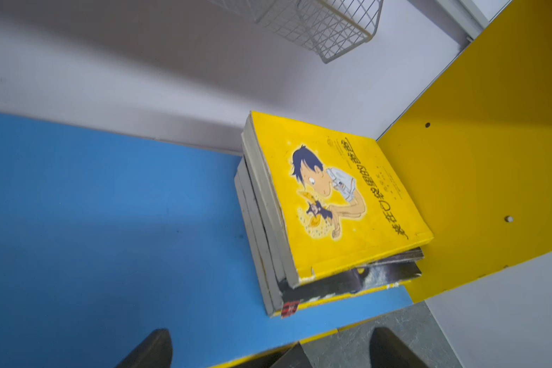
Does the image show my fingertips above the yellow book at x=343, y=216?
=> No.
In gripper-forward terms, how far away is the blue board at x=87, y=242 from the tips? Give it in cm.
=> That'd be 8.0 centimetres.
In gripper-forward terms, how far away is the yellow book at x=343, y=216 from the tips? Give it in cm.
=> That'd be 13.4 centimetres.
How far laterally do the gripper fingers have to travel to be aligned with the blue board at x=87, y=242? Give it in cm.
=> I'd say 12.5 centimetres left.
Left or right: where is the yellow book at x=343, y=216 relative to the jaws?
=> right
